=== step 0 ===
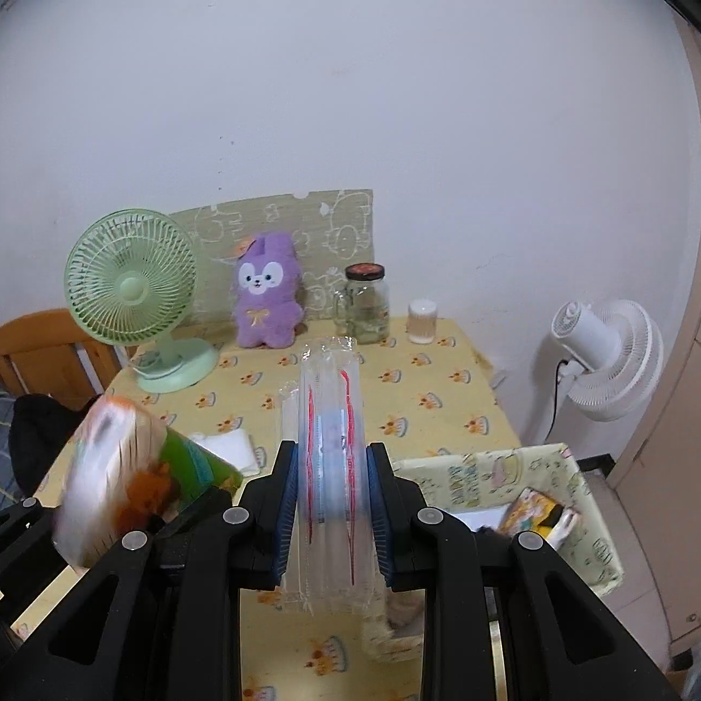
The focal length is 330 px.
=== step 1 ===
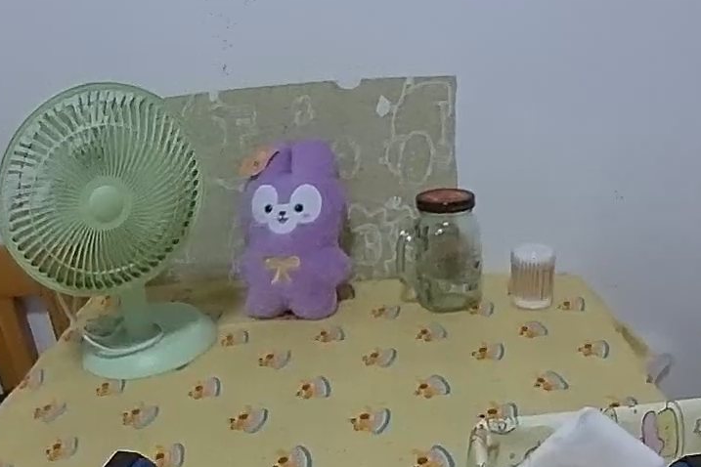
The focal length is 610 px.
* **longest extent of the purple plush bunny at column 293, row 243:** 226 mm
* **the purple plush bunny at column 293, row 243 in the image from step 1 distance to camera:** 725 mm
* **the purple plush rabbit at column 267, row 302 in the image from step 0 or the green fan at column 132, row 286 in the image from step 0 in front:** the green fan
